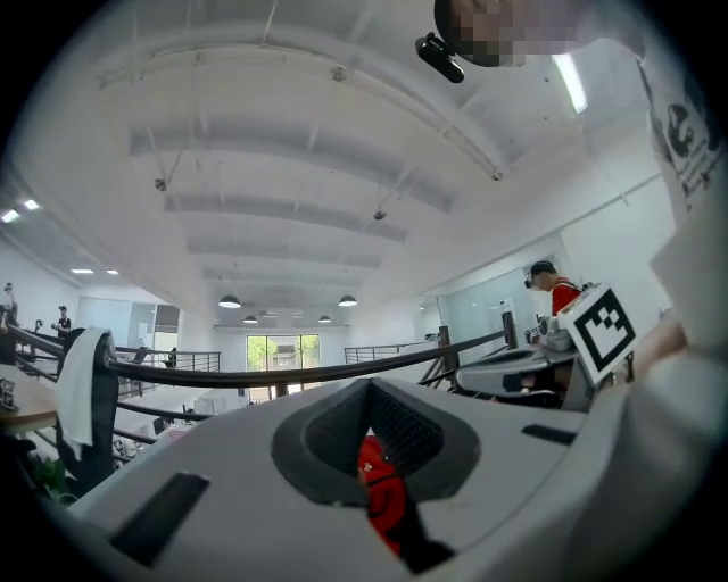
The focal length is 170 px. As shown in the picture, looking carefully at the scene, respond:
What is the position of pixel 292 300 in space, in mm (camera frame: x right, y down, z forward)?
(-2965, 402, 6635)

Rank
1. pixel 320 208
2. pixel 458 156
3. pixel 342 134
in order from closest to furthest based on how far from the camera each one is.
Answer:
1. pixel 342 134
2. pixel 458 156
3. pixel 320 208

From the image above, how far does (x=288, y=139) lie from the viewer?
5.709ft

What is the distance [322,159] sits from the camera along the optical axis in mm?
2055

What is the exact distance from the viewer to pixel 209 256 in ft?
12.092

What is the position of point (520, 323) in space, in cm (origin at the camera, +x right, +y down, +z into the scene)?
(396.8, 84.0, 348.0)

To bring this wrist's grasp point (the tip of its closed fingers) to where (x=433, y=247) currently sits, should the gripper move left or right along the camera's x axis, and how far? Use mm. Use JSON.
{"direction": "right", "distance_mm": 1519}

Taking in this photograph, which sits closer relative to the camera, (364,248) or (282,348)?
(364,248)

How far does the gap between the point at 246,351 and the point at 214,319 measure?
1845 mm

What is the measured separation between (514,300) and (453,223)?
8.811ft

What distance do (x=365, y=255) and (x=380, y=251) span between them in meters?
0.457

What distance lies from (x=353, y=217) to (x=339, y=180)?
1041mm

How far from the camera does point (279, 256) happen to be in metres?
4.233

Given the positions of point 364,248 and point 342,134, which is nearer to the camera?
point 342,134

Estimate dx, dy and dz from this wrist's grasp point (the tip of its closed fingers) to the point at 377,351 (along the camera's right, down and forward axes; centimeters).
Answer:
(39.0, 212.5, 577.3)

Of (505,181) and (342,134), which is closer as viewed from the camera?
(342,134)

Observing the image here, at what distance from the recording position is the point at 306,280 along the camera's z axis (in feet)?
18.162

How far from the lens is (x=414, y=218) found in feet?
12.249

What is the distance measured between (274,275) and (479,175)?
583.4 cm

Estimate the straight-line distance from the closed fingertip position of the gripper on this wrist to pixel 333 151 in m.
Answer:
2.878

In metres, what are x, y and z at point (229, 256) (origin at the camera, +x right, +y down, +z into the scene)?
(-3.660, -0.927, 3.830)

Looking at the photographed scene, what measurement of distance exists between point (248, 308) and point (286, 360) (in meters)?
2.800

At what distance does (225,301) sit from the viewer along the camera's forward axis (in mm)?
3214

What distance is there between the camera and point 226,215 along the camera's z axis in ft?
9.138

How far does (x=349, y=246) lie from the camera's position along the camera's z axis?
4535mm

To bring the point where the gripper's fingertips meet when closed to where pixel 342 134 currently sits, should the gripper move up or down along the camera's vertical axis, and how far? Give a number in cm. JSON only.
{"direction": "up", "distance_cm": 215.1}

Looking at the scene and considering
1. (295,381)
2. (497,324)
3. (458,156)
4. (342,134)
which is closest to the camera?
(295,381)
